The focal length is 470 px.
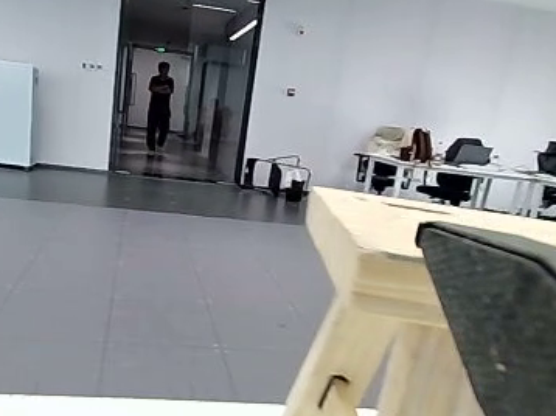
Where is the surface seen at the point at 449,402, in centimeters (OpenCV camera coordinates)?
(6.0, 6.9, 17.1)

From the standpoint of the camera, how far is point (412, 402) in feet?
0.575

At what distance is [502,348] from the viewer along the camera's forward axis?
7.5 cm

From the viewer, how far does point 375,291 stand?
168 millimetres

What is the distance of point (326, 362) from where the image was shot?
307mm

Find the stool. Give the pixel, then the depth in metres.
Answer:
(413,410), 0.175 metres

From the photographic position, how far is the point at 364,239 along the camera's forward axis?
17.9 centimetres

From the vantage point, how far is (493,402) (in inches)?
3.05

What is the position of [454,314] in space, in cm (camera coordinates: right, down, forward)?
(3.1, 1.9, 8.8)

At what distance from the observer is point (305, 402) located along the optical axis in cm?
32.3

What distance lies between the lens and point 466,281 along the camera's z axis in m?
0.084
